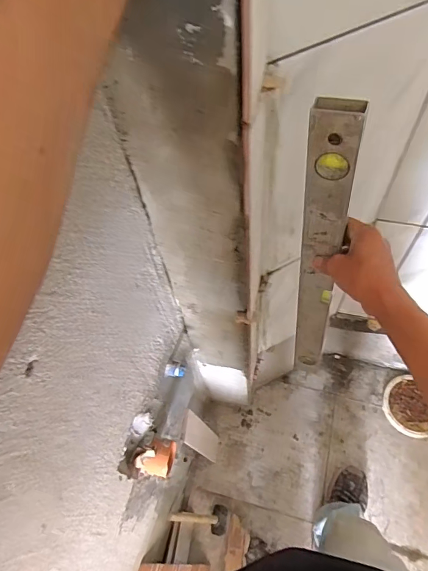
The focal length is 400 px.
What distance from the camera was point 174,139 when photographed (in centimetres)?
39.6

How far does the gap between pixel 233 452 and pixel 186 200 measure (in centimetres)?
104.8

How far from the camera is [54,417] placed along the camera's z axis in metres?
0.396

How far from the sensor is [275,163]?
50.1 centimetres

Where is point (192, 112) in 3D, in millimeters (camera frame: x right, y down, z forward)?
(-19, -156, 361)

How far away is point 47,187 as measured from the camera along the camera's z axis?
17.8 cm

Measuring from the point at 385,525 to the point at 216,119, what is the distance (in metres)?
1.298

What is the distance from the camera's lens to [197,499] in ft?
4.070

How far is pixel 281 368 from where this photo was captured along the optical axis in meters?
1.441

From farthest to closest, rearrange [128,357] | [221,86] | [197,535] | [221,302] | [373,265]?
[197,535], [221,302], [128,357], [373,265], [221,86]

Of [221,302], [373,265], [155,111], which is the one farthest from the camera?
[221,302]

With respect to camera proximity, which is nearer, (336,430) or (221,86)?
(221,86)

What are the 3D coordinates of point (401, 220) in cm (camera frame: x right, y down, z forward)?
(35.3, -12.2, 75.5)

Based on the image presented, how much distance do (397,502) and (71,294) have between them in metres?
1.262

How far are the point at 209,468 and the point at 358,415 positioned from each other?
527mm

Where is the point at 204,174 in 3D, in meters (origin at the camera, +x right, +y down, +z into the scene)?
(-0.010, -0.119, 0.430)

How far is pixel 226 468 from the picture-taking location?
1.277 m

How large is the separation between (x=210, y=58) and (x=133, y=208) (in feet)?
0.655

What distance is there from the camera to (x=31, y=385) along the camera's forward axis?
1.138 ft

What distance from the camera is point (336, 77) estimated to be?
0.445 metres

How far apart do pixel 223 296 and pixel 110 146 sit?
0.352 m

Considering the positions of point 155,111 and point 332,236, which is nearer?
point 155,111
